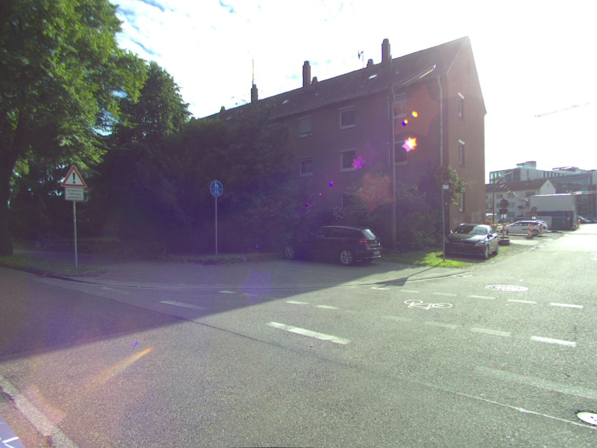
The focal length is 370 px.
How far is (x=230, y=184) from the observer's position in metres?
17.1

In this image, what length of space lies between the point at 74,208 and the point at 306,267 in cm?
4038

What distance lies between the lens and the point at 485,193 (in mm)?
28237

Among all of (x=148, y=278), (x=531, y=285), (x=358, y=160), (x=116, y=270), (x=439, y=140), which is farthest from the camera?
(x=358, y=160)

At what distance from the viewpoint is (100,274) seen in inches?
458

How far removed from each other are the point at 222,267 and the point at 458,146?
1638 centimetres

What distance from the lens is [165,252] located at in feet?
58.1

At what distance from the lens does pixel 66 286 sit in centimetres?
955

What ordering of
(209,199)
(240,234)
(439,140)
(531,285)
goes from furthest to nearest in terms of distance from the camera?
(439,140) → (240,234) → (209,199) → (531,285)

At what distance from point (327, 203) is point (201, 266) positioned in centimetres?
1388

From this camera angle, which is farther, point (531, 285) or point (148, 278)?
point (148, 278)

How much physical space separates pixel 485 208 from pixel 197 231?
21626 mm

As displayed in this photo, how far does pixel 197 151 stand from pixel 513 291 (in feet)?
49.2

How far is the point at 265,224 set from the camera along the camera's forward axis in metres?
16.8

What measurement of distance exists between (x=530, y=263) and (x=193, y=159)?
15514 mm

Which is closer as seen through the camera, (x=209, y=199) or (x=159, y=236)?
(x=209, y=199)

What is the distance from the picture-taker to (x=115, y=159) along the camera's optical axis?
22303 millimetres

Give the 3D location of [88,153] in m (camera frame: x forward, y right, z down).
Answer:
(18.32, -10.70, -3.48)

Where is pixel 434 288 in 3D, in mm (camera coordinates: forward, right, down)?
(9126, 3228, 1502)

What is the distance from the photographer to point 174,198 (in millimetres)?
15894

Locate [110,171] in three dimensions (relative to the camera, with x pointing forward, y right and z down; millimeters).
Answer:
(26489, -13813, -3779)

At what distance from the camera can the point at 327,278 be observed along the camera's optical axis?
10997 millimetres

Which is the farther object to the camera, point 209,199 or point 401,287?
point 209,199
